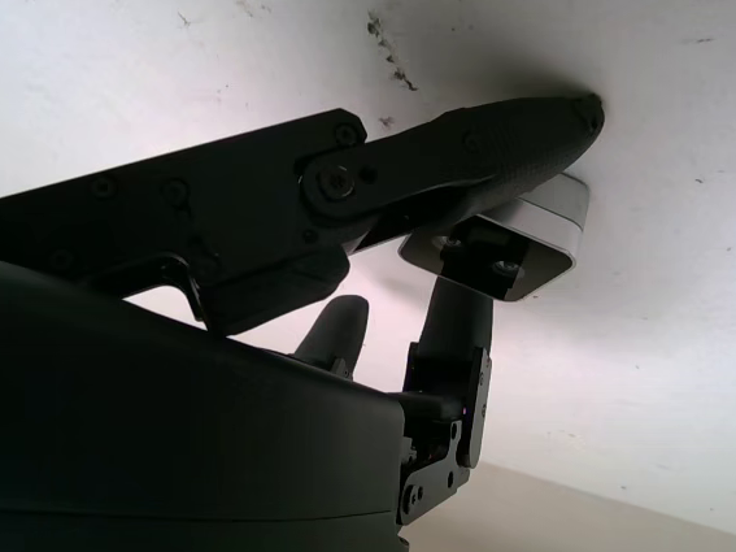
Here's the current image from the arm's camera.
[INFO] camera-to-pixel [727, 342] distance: 18.2cm
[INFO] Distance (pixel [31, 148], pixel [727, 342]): 31.7cm
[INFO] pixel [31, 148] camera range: 25.1cm
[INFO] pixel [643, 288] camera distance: 17.1cm
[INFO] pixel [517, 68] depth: 11.0cm
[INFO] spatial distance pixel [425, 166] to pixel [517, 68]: 4.1cm
